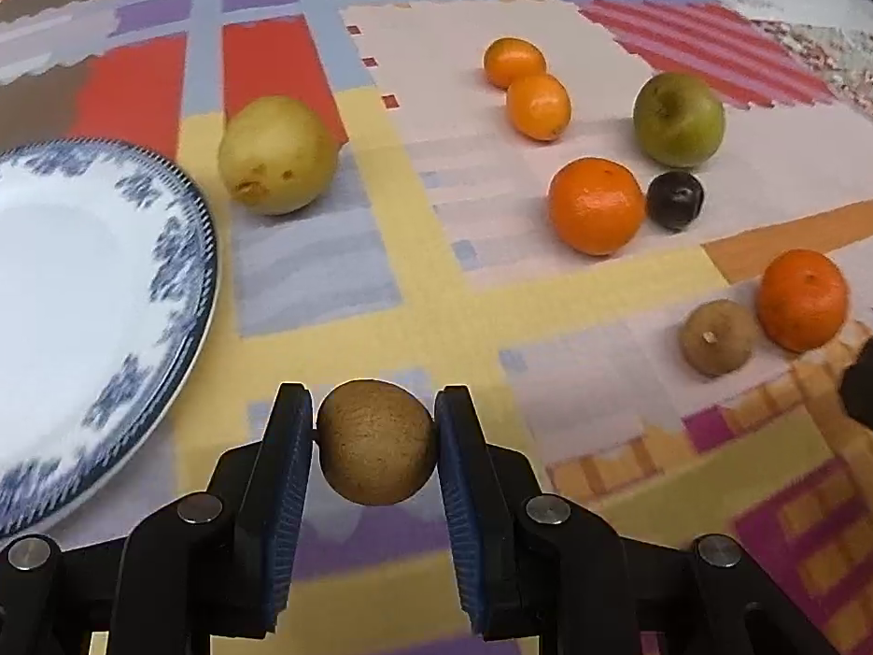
To bring the green pear located at 678,121 horizontally closer to the small brown round fruit located at 375,443, is moving it leftward in the image the wrong way? No.
If I drag the small brown round fruit located at 375,443 straight toward the green pear located at 678,121, which way does it move in the image, right or left? Right.
